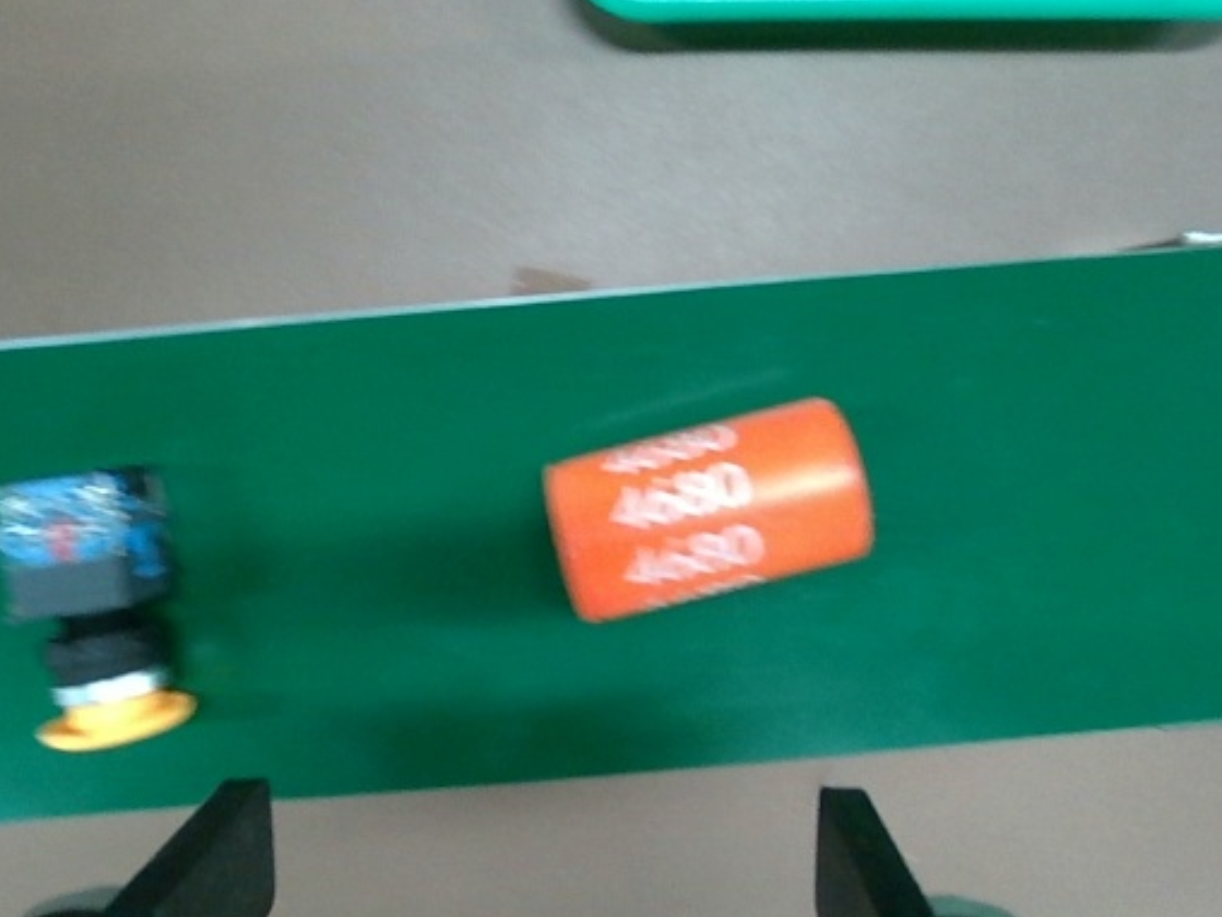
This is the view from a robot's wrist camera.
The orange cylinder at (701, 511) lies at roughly 244 mm from the camera.
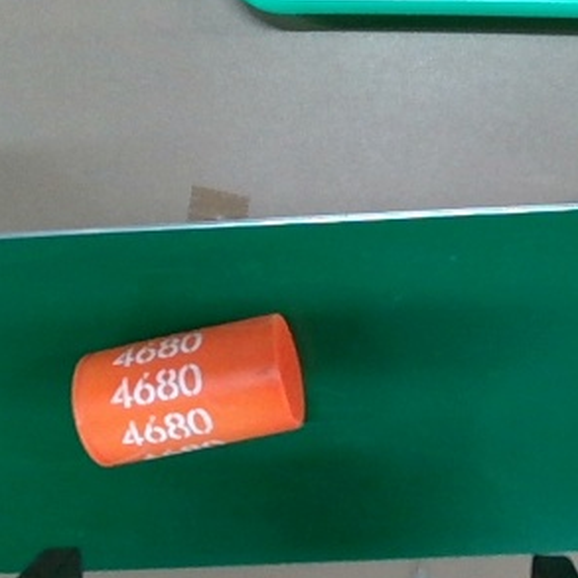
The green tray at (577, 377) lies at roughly 318 mm from the camera.
